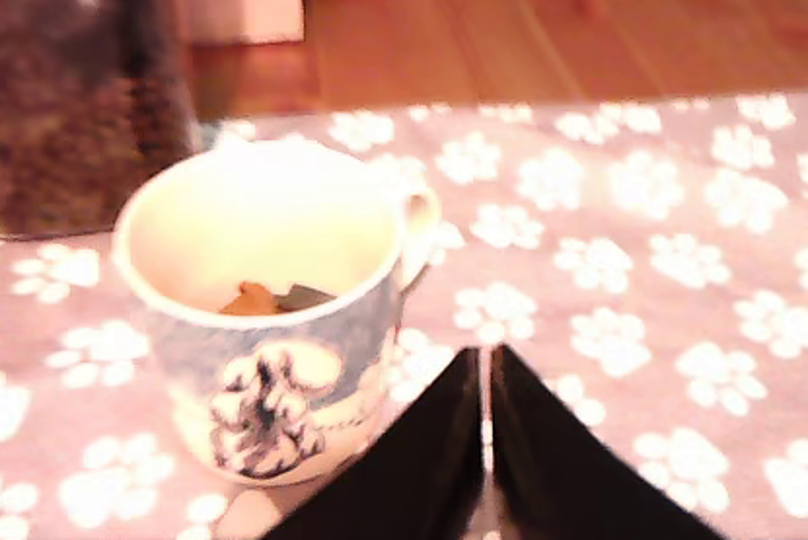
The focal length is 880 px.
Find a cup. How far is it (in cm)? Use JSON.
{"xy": [275, 394], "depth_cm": 24.6}
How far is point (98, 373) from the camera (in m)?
0.31
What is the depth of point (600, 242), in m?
0.38
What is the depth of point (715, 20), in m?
0.55
